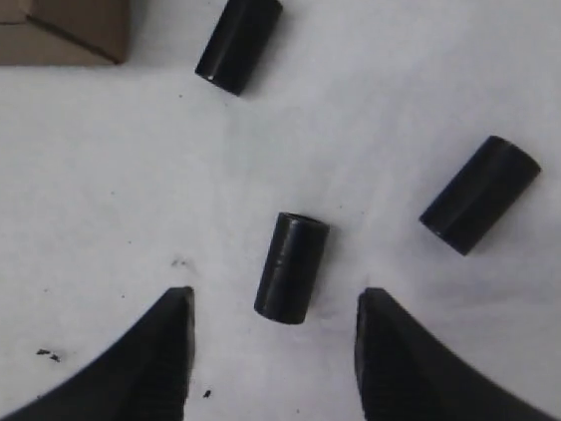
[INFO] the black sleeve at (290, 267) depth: 16 cm
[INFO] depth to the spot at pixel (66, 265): 20 cm
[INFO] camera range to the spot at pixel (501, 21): 16 cm
